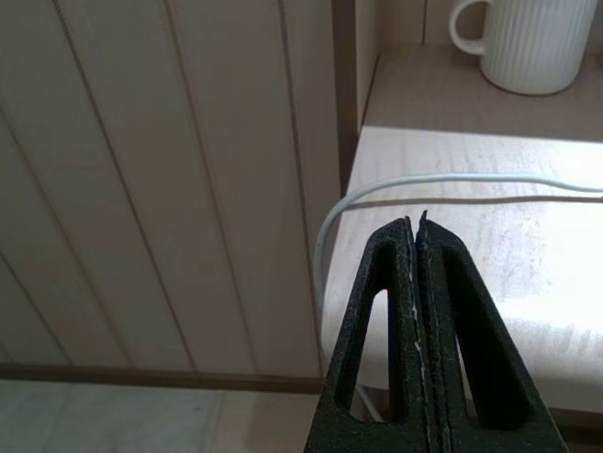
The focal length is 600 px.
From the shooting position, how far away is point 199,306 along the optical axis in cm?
111.3

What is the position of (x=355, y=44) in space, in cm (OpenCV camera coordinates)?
(4.2, -13.7, 45.8)

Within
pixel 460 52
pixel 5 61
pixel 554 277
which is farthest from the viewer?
pixel 5 61

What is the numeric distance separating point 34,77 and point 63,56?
2.38 inches

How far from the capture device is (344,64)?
1.539ft

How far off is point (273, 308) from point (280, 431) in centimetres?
31.3

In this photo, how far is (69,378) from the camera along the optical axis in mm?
1386

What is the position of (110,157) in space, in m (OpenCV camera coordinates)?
(-0.269, -0.097, 0.888)

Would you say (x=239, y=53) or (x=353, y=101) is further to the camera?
(x=239, y=53)

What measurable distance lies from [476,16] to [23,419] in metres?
1.255

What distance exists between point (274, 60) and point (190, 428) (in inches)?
33.31

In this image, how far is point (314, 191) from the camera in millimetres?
868

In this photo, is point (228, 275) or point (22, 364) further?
point (22, 364)

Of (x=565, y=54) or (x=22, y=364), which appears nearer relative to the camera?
(x=565, y=54)

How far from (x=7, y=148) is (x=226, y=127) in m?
0.337

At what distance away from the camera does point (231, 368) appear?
4.096 feet

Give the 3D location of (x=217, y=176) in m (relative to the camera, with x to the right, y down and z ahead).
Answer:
(-0.117, -0.071, 0.880)

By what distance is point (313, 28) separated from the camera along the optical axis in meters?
0.694

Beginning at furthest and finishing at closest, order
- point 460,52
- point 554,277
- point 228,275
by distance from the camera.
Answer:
1. point 228,275
2. point 460,52
3. point 554,277

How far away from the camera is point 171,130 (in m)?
0.837

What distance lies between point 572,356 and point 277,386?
0.974 meters

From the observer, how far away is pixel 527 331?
1.172 ft

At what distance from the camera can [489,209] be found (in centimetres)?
42.9
